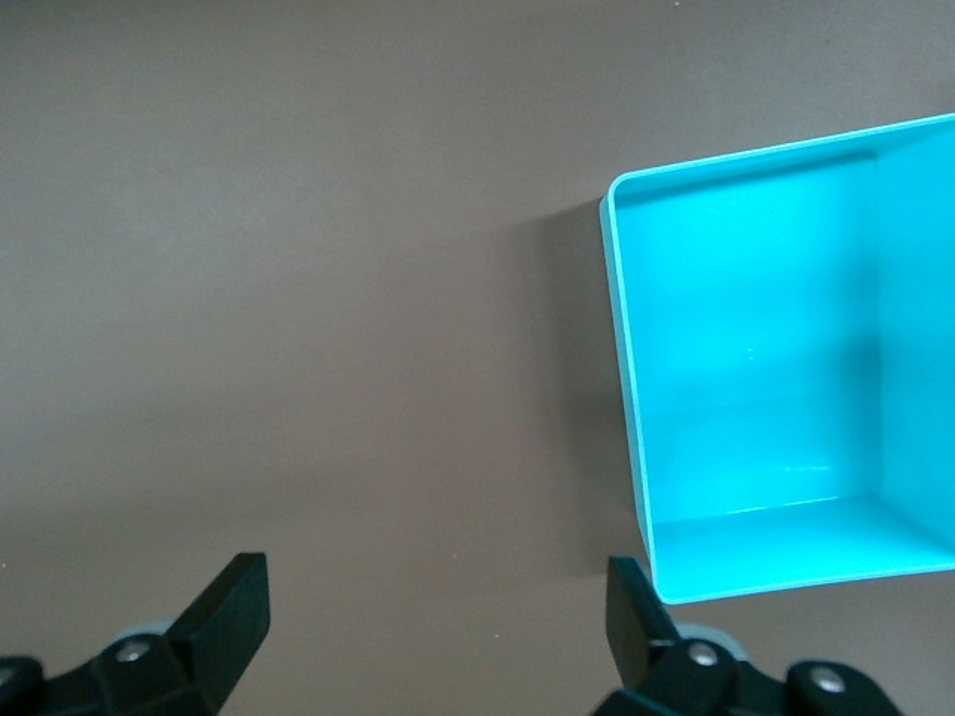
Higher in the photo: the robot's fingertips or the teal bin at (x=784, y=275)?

the teal bin at (x=784, y=275)

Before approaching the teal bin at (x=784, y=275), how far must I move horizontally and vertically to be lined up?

267 mm right / 94 mm up

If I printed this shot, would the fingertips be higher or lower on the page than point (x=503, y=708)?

higher

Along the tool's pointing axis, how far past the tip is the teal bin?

roughly 325 mm

